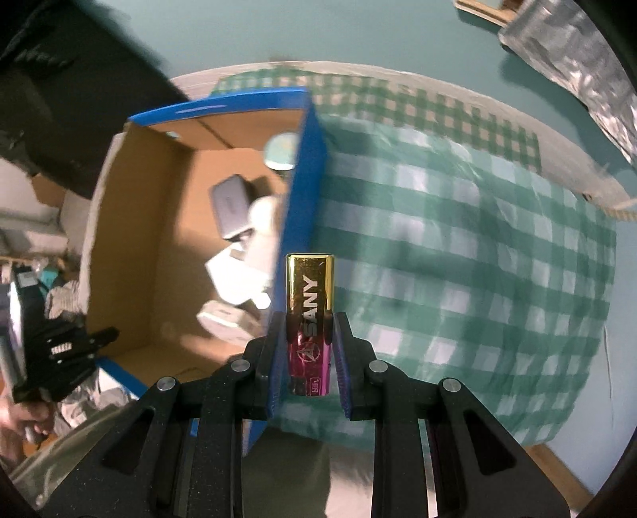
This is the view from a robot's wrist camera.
[request] distance camera the spot at pixel <301, 416>
No need to be exact.
[reply] 10 inches
[request] How far is the spot at pixel <300, 265> from where the picture was taken? No need to be exact.
[reply] 4 inches
[request] How far are the spot at pixel <300, 265> and the spot at pixel <427, 301> from each other? No need to be exact.
[reply] 7 inches
[request] How far away does the spot at pixel <368, 354> sit from the point where this was shot? No need to be exact.
[reply] 3 inches
[request] Which of the two, the spot at pixel <306, 64> or the spot at pixel <250, 411>, is further from the camera?
[reply] the spot at pixel <306, 64>
[request] Depth estimate for the spot at pixel <427, 301>, please. No need to be exact.
[reply] 9 inches
